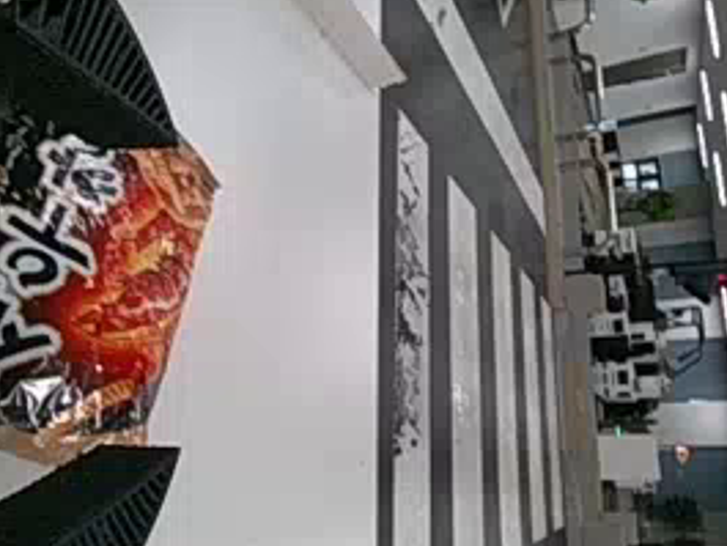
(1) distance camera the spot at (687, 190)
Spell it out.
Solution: One thousand three hundred ninety-six centimetres.
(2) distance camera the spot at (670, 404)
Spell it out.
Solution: One thousand three hundred forty-nine centimetres.
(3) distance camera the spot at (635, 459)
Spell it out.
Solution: Seven hundred eighty-five centimetres.
